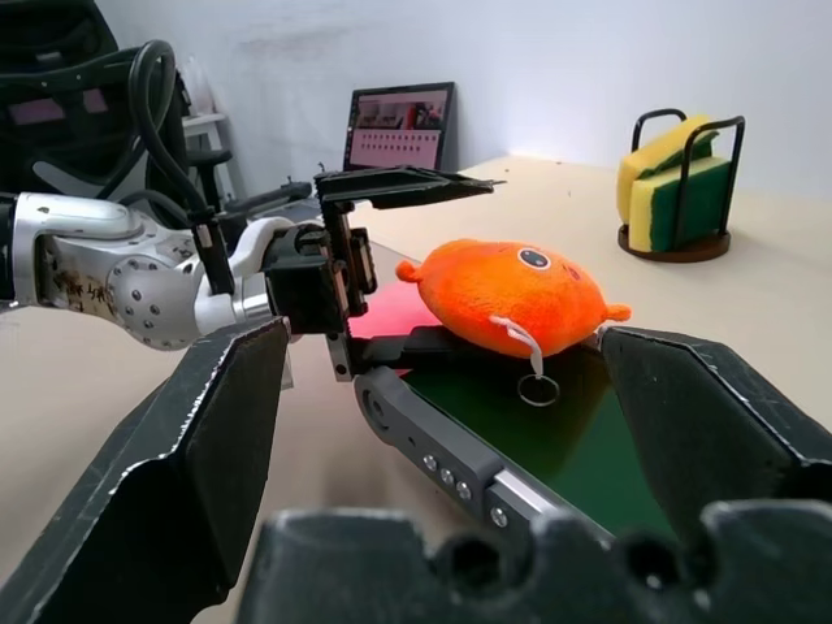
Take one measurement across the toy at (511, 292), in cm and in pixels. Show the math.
Real span: about 6.0 cm
Edge pixels: (468, 341), (549, 251)
Span in the image = sqrt((549 - 468)^2 + (341 - 251)^2) = 121 px
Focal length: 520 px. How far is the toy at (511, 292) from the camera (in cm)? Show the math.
Depth = focal length * real span / span in the image = 520 * 6.0 / 121 = 25.8 cm
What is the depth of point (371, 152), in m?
1.077
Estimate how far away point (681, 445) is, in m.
0.075
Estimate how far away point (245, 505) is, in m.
0.072
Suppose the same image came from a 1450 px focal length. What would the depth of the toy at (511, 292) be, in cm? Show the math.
Depth = focal length * real span / span in the image = 1450 * 6.0 / 121 = 71.9 cm
